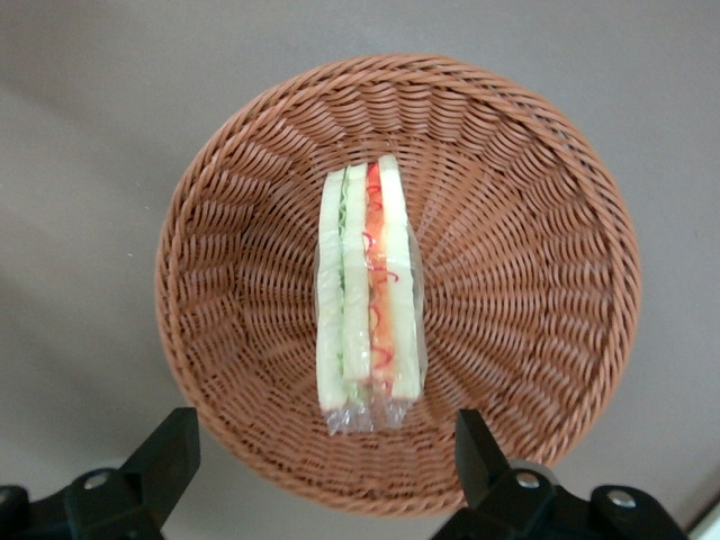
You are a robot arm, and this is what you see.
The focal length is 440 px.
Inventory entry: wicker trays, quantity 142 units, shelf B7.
**Range to the surface at (610, 230)? Tell me briefly.**
About 24.2 cm.

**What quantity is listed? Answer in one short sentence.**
The listed quantity is 142 units.

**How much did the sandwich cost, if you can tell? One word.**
Unknown

**How far from the sandwich near (369, 295) is the surface at (24, 446)? Tell me briefly.**
Close to 35.2 cm.

**What's the z-distance of the sandwich near (369, 295) from the camera? Tell me briefly.**
Around 21.8 cm.

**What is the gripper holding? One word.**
Nothing

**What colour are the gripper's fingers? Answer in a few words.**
They are black.

